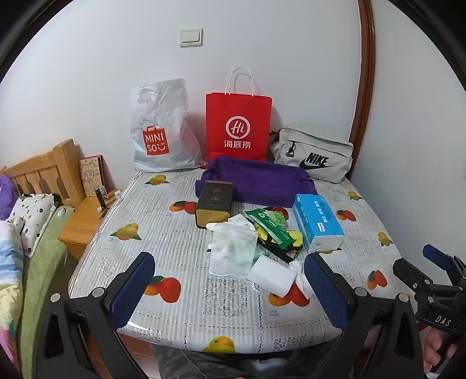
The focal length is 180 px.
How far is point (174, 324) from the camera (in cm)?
24.0
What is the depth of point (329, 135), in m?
0.63
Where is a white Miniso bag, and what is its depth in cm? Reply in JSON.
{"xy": [160, 131], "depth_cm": 50.3}
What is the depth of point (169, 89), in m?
0.43
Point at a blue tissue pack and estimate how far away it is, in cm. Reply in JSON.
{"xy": [317, 223], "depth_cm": 37.5}
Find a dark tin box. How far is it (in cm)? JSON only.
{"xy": [214, 202], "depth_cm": 40.8}
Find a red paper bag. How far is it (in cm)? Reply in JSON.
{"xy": [237, 128], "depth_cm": 59.5}
